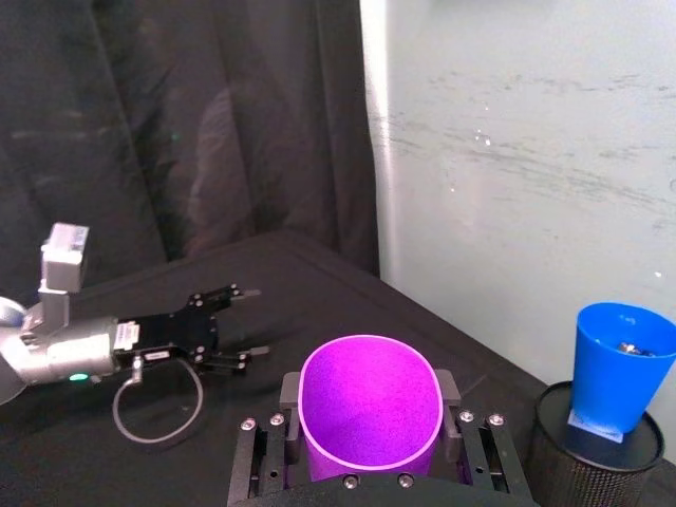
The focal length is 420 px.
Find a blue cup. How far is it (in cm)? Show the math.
Location: (616, 382)
Edges: (620, 432), (628, 305)
Apparent size = sqrt((628 - 620)**2 + (432 - 305)**2) = 127 px
Real size ~ 9.2 cm
Distance from the camera = focal length * real size / apparent size = 420 * 9.2 / 127 = 30.4 cm
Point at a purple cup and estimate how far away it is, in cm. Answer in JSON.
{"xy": [370, 393], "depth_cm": 17.0}
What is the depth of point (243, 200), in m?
0.88
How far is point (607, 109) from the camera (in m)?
0.57
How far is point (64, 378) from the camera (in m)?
0.40
